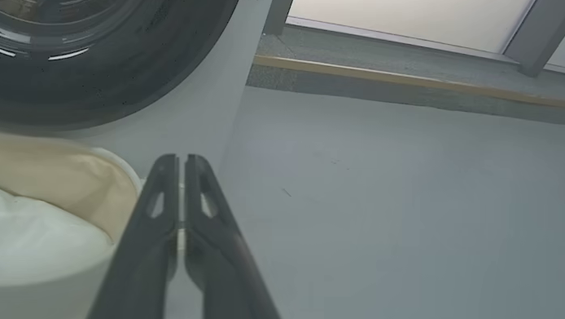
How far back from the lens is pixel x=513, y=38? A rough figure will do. About 2.12 m.
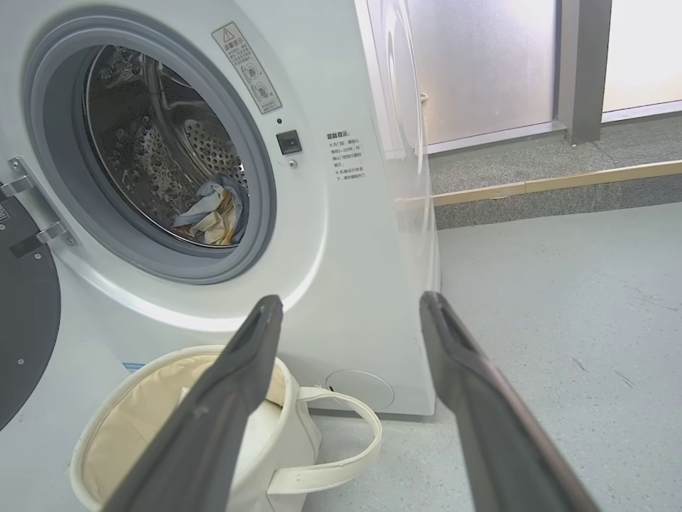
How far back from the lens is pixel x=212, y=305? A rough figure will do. About 0.55 m.
